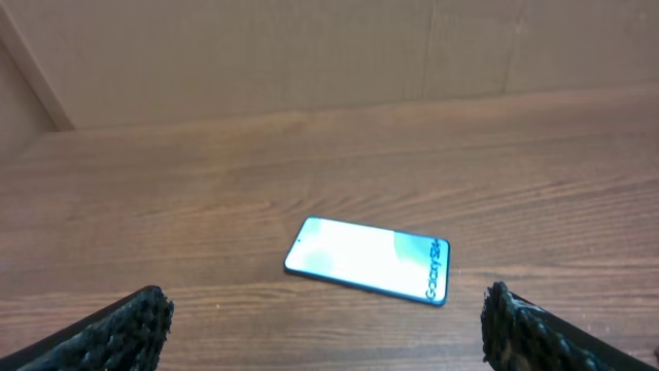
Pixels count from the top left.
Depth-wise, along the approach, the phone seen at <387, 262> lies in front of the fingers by 19 centimeters.
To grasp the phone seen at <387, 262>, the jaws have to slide right.
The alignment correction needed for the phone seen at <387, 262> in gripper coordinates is 6 centimeters to the right and 14 centimeters down.
